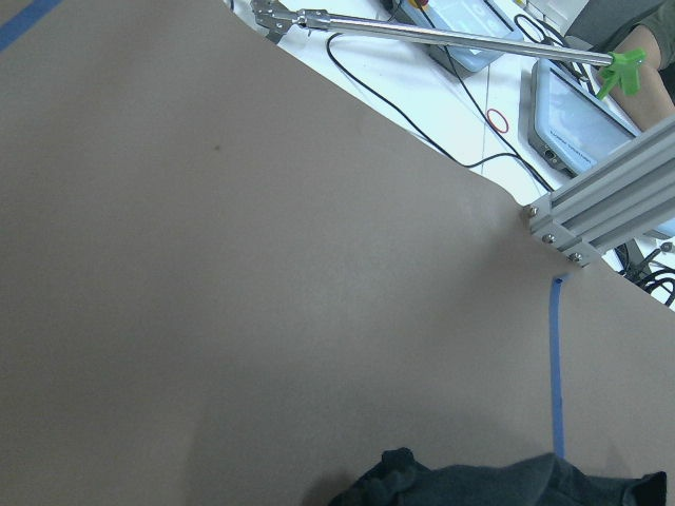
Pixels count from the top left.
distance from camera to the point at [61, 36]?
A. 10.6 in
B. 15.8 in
A.
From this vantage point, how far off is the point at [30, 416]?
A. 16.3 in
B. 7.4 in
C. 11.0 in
B.
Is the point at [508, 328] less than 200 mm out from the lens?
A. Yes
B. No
B.
